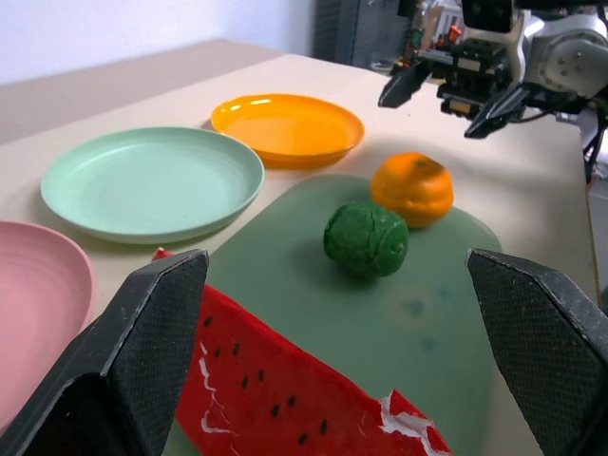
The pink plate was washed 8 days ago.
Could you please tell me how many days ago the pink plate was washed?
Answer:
The pink plate was washed 8 days ago.
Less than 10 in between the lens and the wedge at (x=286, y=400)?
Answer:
Yes.
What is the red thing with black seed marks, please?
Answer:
A toy watermelon slice
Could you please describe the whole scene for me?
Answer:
A robot's gripper is held over a table with three plates in pink, mint green and orange. On a flat green mat there are a round orange item, a round dark green item and a worn red wedge with black seed marks. Another robot arm is visible at the upper right.
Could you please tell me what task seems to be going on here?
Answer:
Sorting toy food onto plates
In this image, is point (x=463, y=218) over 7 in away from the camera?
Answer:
Yes.
